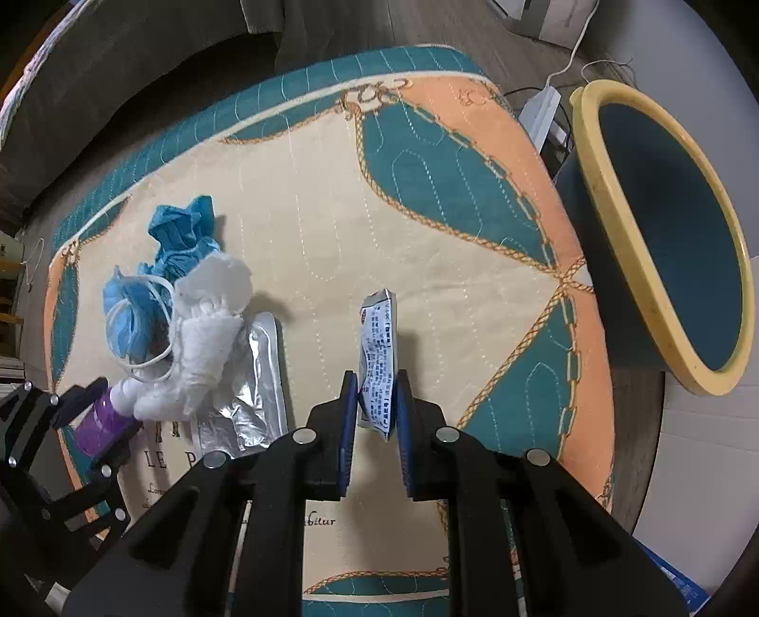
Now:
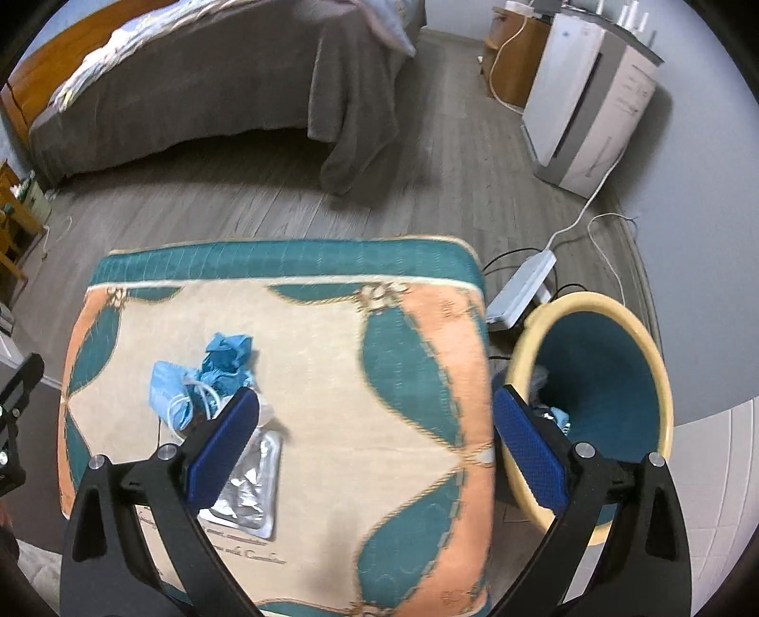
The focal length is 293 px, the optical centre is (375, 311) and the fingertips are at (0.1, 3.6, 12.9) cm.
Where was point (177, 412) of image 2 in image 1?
[122, 330]
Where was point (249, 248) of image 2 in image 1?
[195, 117]
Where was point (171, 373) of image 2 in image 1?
[116, 283]
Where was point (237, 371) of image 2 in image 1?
[197, 245]
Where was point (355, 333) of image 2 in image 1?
[349, 144]
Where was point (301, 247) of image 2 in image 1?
[257, 88]
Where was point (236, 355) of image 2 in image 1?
[190, 223]
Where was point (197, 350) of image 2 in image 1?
[153, 254]
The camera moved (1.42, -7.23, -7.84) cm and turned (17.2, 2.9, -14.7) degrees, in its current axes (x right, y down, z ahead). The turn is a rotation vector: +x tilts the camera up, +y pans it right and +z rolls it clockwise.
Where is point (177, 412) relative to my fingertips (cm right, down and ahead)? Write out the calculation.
In image 1: (122, 330)
Lens distortion: too large to triangulate
Estimated depth ≈ 17.9 cm
Right of the camera ≈ -15.4 cm
Down from the camera ≈ 7.9 cm
Offset = (right, down, depth) - fingertips = (-15.4, 7.9, 17.9) - (0.1, 3.6, 12.9) = (-15.5, 4.3, 5.0) cm
Is that point where the fingertips would close? no
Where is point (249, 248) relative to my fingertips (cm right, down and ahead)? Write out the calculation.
In image 1: (195, 117)
Lens distortion: too large to triangulate
Estimated depth ≈ 28.6 cm
Right of the camera ≈ -13.5 cm
Down from the camera ≈ -6.7 cm
Offset = (right, down, depth) - fingertips = (-13.5, -6.7, 28.6) - (0.1, 3.6, 12.9) = (-13.6, -10.3, 15.7) cm
Is that point where the fingertips would close? no
